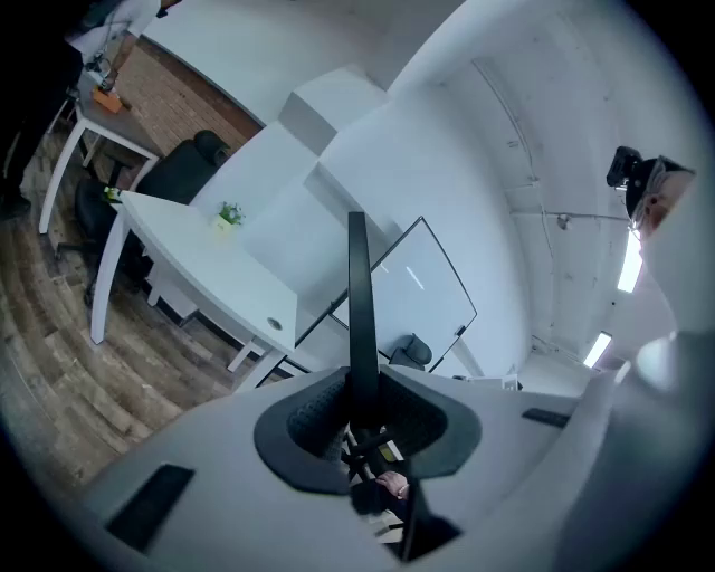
Question: Range to point (x=403, y=210) in cm? Format: JSON
Answer: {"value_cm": 116.5}

Question: What's the 3D distance point (x=403, y=210) to point (x=493, y=155) in cm? Format: JSON
Answer: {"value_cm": 150.0}

Question: What is the depth value of point (x=390, y=268) in cm? Format: JSON
Answer: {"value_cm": 106.9}

Question: Can you tell if point (x=493, y=155) is closer to the camera than point (x=244, y=153)? Format: JSON
Answer: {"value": false}

Question: Am I right that point (x=480, y=336) is closer to the camera than point (x=280, y=285), or not? Format: JSON
Answer: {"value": false}

Question: What is the depth value of point (x=475, y=177) in cm? Format: JSON
Answer: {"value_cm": 131.1}

Question: What's the straight distance from point (x=280, y=285) over to point (x=475, y=177) in cm? Format: JSON
Answer: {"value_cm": 198.1}

